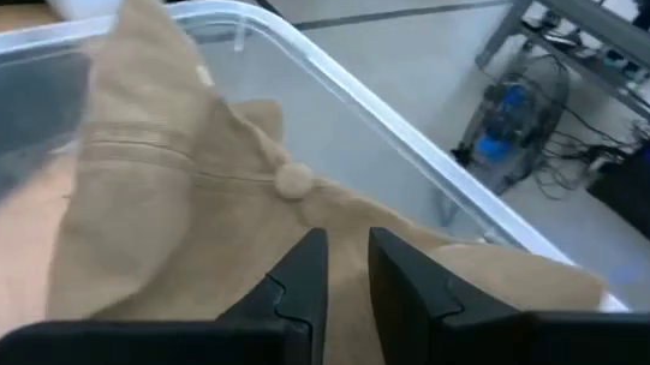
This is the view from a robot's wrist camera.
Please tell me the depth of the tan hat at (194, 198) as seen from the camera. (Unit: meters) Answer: approximately 0.141 meters
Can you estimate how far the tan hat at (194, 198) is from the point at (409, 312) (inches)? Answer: approximately 3.8 inches
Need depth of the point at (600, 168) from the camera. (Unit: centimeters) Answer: approximately 196.3 centimeters
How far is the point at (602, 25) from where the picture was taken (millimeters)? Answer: approximately 1670 millimeters
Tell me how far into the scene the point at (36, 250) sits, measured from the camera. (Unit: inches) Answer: approximately 8.3 inches
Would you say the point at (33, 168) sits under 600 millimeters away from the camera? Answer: yes
